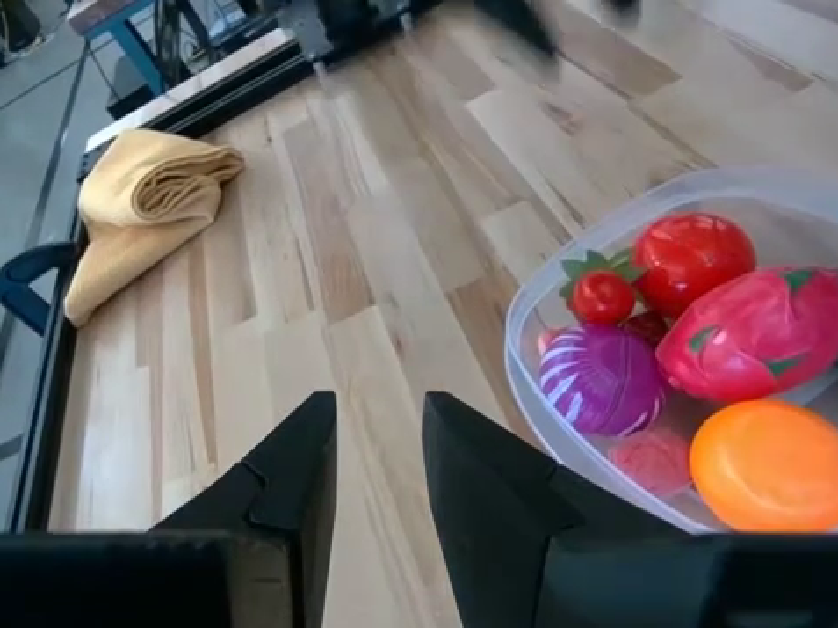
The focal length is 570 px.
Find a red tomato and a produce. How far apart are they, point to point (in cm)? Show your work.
Red tomato: pixel (694, 252), depth ≈ 25.5 cm
Produce: pixel (777, 468), depth ≈ 19.2 cm
Gap in the image plane ≈ 8.2 cm
Depth gap = 25.5 − 19.2 = 6.3 cm
Straight-line distance = √(gap in the image plane² + depth gap²) = √(8.2² + 6.3²) = 10.3 cm
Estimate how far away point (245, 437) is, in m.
0.366
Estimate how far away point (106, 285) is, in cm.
52.0
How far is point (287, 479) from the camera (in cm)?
7.0
